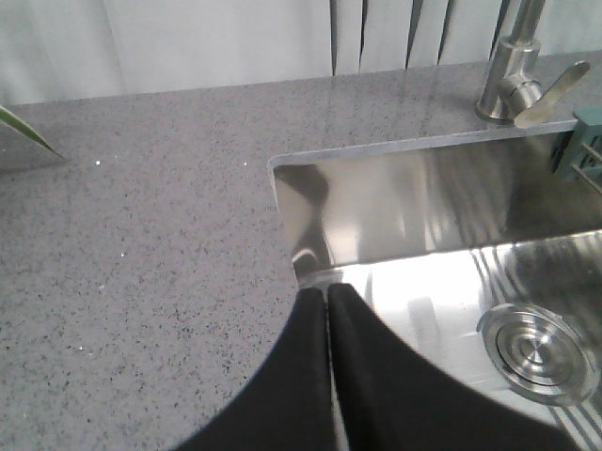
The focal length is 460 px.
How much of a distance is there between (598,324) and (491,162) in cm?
23.2

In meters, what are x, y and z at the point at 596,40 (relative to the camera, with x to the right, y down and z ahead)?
(0.453, -0.243, 0.689)

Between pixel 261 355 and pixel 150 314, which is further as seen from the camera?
pixel 150 314

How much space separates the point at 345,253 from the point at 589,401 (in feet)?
0.998

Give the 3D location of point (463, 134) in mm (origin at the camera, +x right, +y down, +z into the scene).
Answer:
(201, -81, 543)

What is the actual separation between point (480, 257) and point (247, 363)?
0.413m

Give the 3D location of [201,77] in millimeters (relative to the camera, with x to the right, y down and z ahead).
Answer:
(-123, -172, 629)

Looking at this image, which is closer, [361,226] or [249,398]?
[249,398]

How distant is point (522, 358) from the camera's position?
0.522 metres

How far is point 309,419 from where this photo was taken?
0.203 ft

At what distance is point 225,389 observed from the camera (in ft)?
1.043

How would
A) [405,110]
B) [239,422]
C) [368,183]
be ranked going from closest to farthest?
[239,422]
[368,183]
[405,110]

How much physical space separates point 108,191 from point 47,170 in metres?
0.086

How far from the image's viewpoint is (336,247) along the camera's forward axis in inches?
23.19

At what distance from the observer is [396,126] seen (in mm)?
556

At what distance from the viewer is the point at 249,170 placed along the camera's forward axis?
0.499 metres

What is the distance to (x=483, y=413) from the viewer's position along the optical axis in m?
0.062

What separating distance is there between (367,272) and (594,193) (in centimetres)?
31.2

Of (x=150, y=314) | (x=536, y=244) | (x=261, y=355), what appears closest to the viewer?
(x=261, y=355)

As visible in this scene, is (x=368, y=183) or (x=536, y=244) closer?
(x=368, y=183)

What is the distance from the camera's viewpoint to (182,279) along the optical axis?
390 millimetres

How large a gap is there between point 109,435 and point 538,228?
58.4 centimetres

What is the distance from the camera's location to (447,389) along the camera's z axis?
6.7cm
